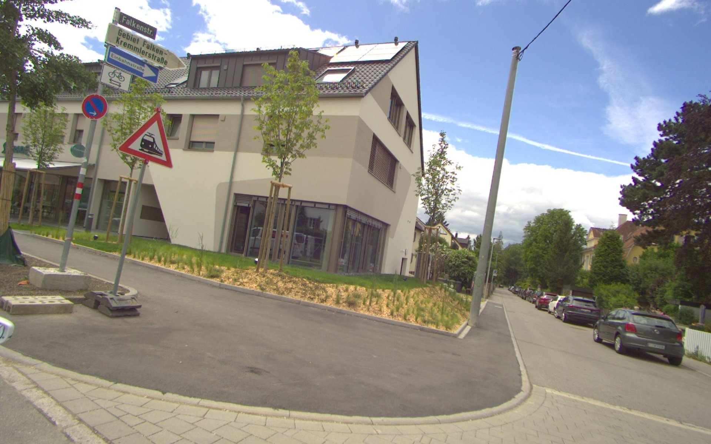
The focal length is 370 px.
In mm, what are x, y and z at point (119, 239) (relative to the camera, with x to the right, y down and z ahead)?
(-9784, 281, 15054)

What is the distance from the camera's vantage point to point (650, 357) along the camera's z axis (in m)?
12.3

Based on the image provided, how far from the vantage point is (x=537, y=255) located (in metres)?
65.8

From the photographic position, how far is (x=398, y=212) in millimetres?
21482

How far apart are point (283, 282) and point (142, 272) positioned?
3.44m

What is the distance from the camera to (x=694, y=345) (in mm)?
13877

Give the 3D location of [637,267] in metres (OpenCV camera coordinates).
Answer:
(32.95, 4.00, 43.01)

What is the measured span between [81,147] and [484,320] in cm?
2216

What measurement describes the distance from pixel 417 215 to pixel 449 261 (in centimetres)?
1279

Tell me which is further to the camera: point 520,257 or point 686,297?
point 520,257

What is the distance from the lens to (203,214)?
16.9 meters

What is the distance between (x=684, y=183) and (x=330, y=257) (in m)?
24.7

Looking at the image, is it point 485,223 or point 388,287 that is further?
point 485,223

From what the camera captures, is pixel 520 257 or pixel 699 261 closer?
pixel 699 261

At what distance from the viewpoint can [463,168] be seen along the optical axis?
14.8m

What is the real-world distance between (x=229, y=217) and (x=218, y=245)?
4.40 ft

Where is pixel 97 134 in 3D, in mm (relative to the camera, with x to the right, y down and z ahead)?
(-14363, -5219, 20219)

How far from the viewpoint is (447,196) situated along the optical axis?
49.6 ft

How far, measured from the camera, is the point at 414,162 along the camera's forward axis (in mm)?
23544

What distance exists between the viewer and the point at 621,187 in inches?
1325

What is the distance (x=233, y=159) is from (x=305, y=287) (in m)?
9.36

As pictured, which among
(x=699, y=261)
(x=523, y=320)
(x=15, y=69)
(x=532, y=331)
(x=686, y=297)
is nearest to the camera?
(x=15, y=69)

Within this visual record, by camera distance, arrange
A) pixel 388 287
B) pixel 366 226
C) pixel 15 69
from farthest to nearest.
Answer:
pixel 366 226 → pixel 388 287 → pixel 15 69
